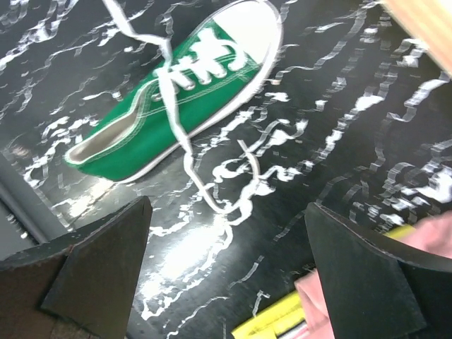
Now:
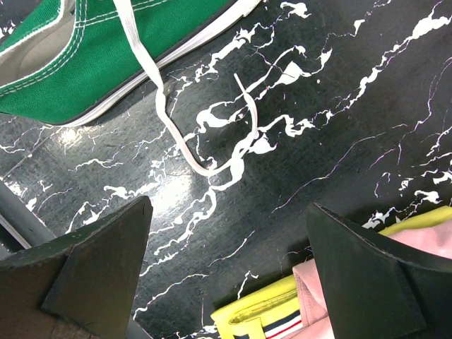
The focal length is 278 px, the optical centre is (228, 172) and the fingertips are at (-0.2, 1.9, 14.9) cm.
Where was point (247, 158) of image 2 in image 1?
[253, 199]
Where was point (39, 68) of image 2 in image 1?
[114, 143]
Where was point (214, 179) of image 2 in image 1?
[229, 216]
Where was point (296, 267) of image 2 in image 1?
[297, 281]
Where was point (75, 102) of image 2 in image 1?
[131, 165]
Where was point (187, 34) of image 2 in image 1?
[207, 117]
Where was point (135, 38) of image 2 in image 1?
[176, 121]
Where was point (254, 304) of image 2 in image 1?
[268, 319]
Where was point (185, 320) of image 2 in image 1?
out of view
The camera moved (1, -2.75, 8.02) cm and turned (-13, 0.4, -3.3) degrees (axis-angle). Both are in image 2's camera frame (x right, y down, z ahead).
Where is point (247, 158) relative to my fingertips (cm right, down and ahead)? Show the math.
Same point in image 1: (253, 199)
Lens distortion: small
Without the rotation = (253, 199) rotated by (13, -0.4, 3.3) degrees = (251, 137)
Parallax in y = 137 - 158 = -21 px
Pixels from centre = 137 - 172 = -35 px
Depth = (focal length × move down - pixels from centre × move ahead) / parallax = (278 × (-2.75) - (-35) × 8.02) / (-21) = (-764.5 - (-280.7)) / (-21) = -483.8 / (-21) = 23.0 cm
Right of the camera = (x - centre x) × depth / focal length = (247 - 228) × 23.0 / 278 = 1.6 cm
Down from the camera = (y - centre y) × depth / focal length = (158 - 172) × 23.0 / 278 = -1.2 cm
From the fingertips = (right, down, depth) - fingertips = (1.6, -1.2, 23.0) - (-0.2, 1.9, 14.9) = (1.8, -3.1, 8.1) cm
Between the fingers? no
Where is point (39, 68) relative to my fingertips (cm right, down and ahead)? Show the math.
Same point in image 1: (114, 143)
Lens distortion: small
Without the rotation = (114, 143) rotated by (13, -0.4, 3.3) degrees = (109, 69)
Parallax in x = 109 - 39 = 70 px
Pixels from centre = 109 - 228 = -119 px
Depth = (focal length × move right - pixels from centre × move ahead) / parallax = (278 × 1 - (-119) × 8.02) / 70 = (278 - (-954.38)) / 70 = 1232.38 / 70 = 17.6 cm
Right of the camera ≈ -12.2 cm
Down from the camera ≈ -6.7 cm
From the fingertips = (right, down, depth) - fingertips = (-12.2, -6.7, 17.6) - (-0.2, 1.9, 14.9) = (-12.0, -8.6, 2.7) cm
Between the fingers? no
